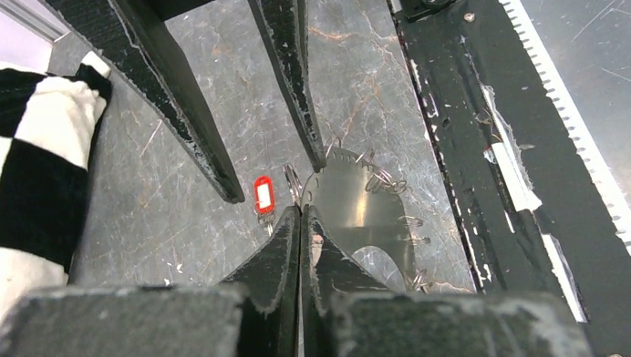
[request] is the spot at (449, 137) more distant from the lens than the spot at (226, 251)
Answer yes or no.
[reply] no
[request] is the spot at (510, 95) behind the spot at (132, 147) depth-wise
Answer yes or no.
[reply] no
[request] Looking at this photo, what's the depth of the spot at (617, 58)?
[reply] 14.3 in
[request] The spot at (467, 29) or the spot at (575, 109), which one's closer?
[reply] the spot at (575, 109)
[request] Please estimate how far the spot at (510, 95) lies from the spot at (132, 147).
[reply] 20.8 in
